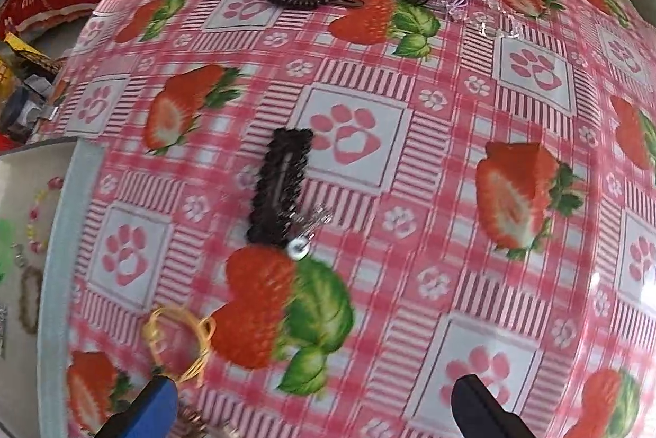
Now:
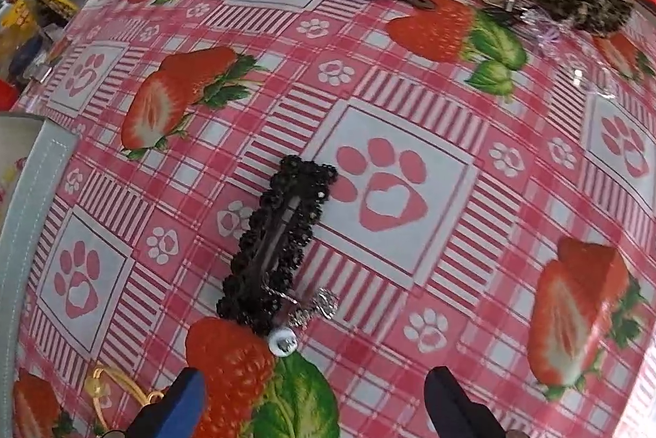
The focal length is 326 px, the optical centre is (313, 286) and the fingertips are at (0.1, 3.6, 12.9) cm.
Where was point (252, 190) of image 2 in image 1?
[256, 155]
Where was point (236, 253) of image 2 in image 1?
[254, 197]
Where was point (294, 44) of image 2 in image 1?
[264, 53]
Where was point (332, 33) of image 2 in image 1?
[290, 41]
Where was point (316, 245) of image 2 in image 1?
[308, 180]
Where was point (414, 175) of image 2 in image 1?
[367, 123]
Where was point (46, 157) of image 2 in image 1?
[82, 170]
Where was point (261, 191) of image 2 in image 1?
[263, 155]
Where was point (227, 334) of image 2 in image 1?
[257, 255]
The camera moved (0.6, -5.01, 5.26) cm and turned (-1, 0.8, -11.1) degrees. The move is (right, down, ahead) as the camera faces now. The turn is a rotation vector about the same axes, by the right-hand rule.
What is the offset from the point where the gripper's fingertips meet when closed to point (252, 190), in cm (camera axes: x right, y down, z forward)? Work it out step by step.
Same point in image 1: (256, 155)
Lens distortion: too large to triangulate
Depth by eye ~ 14.7 cm
Right of the camera ~ -2.9 cm
Down from the camera ~ -4.5 cm
From the fingertips = (right, down, depth) - fingertips = (-2.9, -4.5, 14.7) - (0.1, 3.6, 12.9) = (-3.0, -8.1, 1.8) cm
Would closing now pinch that exact spot? no
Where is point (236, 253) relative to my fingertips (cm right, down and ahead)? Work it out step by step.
Same point in image 1: (254, 197)
Lens distortion: small
Corrected for the turn = (254, 197) rotated by (1, -0.8, 11.1) degrees = (268, 180)
Shift in y = 180 - 253 = -73 px
Pixels from centre = 180 - 286 = -106 px
Depth = (focal length * move down - pixels from centre * move ahead) / shift = (326 * (-5.01) - (-106) * 5.26) / (-73) = (-1633.26 - (-557.56)) / (-73) = -1075.7 / (-73) = 14.7 cm
Right of the camera = (x - centre x) * depth / focal length = (236 - 313) * 14.7 / 326 = -3.5 cm
Down from the camera = (y - centre y) * depth / focal length = (253 - 286) * 14.7 / 326 = -1.5 cm
From the fingertips = (right, down, depth) - fingertips = (-3.5, -1.5, 14.7) - (0.1, 3.6, 12.9) = (-3.6, -5.1, 1.8) cm
Would closing now pinch that exact spot? no
